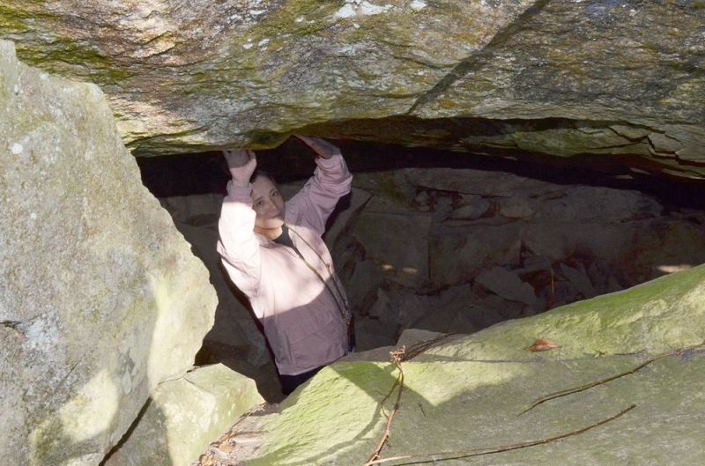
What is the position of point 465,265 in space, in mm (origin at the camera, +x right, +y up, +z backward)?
(810, -233, -5301)

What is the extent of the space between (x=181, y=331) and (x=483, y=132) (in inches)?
80.2

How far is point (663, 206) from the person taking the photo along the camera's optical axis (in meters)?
5.06

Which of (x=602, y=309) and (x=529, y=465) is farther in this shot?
(x=602, y=309)

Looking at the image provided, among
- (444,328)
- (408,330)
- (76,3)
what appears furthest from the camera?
(444,328)

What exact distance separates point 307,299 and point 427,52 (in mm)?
1435

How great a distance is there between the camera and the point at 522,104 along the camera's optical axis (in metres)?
2.29

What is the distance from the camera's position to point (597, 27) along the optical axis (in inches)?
74.4

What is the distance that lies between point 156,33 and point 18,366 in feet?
2.49

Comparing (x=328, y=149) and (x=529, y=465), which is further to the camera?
(x=328, y=149)

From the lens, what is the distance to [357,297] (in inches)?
205

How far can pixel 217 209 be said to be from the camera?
4.95 metres

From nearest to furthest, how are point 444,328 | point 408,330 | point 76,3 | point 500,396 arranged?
point 76,3 < point 500,396 < point 408,330 < point 444,328

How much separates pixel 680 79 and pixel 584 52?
382 mm

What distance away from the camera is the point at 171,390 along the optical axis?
6.76 feet

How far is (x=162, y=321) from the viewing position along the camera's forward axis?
6.21ft

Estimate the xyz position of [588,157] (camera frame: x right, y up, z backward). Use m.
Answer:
(1.24, 0.40, -3.91)

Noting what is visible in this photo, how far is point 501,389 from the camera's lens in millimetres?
1965

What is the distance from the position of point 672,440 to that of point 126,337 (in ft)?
4.06

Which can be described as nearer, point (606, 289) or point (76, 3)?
point (76, 3)

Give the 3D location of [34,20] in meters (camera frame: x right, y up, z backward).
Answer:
(-0.66, 0.44, -1.53)

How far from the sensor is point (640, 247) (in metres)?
5.01

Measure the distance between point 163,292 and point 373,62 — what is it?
0.81 metres
